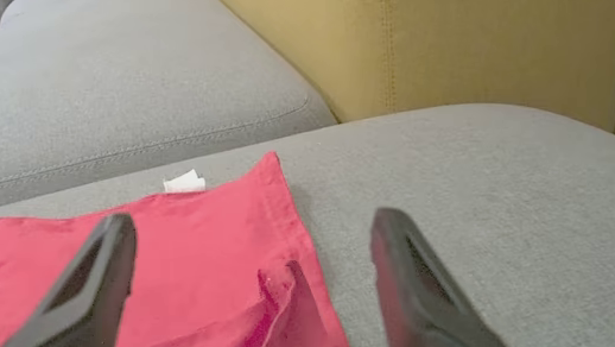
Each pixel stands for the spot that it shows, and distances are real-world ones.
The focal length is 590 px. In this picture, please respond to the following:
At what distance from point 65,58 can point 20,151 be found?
27.4cm

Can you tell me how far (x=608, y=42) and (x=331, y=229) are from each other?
479 mm

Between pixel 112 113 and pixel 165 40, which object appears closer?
pixel 112 113

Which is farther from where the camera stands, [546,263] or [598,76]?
[598,76]

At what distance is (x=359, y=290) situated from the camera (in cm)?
28.3

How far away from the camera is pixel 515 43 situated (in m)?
0.622

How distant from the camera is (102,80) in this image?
0.714 meters

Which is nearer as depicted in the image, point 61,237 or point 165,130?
point 61,237

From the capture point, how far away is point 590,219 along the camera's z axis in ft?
1.087

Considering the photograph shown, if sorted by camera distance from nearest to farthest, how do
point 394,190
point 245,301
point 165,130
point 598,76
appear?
point 245,301 → point 394,190 → point 165,130 → point 598,76

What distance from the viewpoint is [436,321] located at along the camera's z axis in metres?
0.085

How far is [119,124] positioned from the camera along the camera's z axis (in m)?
0.619

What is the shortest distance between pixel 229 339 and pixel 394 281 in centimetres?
14.9

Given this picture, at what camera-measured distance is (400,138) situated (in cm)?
45.2

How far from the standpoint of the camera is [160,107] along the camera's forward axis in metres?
0.643

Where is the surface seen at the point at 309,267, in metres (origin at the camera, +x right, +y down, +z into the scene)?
(0.001, 0.046, 0.286)

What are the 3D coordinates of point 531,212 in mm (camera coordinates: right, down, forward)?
(124, 22, 340)

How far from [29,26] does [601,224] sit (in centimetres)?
113.6

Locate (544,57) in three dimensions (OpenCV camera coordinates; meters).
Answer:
(0.246, -0.121, 0.640)

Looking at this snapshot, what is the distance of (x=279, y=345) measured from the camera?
0.734 feet

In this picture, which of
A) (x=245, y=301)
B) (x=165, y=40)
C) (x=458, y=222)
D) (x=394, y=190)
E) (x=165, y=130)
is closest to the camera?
(x=245, y=301)

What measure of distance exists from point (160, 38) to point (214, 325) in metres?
0.718

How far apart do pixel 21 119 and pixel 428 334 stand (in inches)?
26.00
